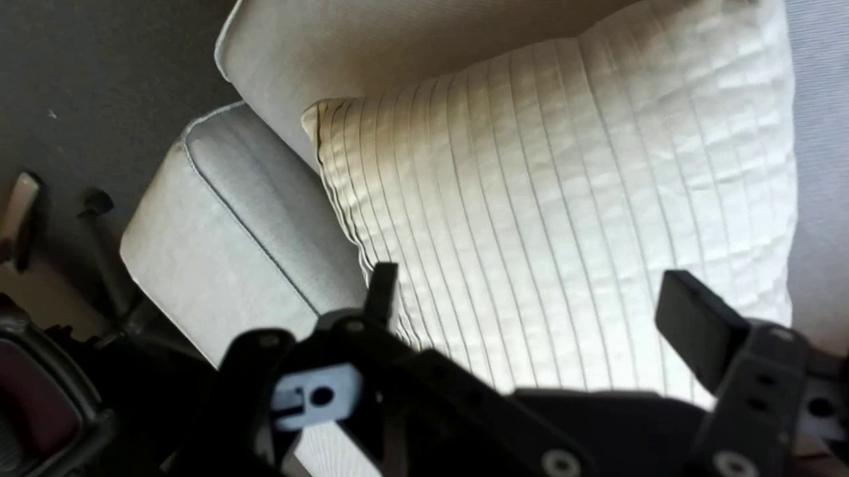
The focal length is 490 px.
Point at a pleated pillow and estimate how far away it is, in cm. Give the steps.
Location: (576, 167)
Edges: (335, 211), (795, 198)
Span in pixels = sqrt((795 - 335)**2 + (211 - 198)**2) = 460 px
True span ~ 25.1 cm
Depth = focal length * true span / span in pixels = 490 * 25.1 / 460 = 26.7 cm
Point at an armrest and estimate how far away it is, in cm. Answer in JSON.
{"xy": [240, 254], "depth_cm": 44.5}
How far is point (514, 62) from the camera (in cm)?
26.3
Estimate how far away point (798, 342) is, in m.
0.112
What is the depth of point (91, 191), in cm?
129.9
